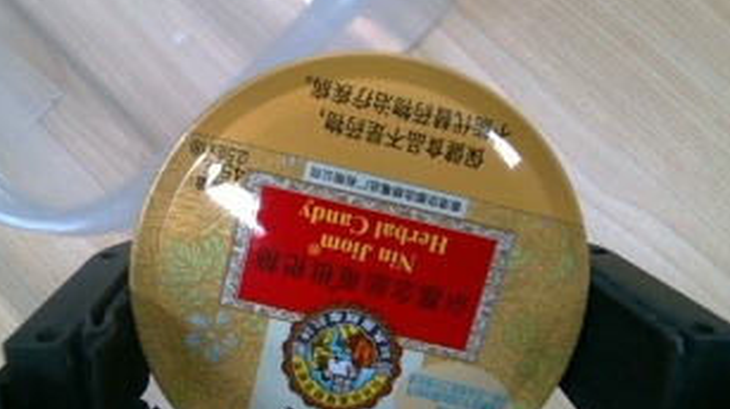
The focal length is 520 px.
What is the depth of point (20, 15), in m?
0.225
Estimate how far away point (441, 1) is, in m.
0.217
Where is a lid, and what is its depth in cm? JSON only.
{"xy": [357, 279], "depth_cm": 7.3}
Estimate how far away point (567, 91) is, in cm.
21.0
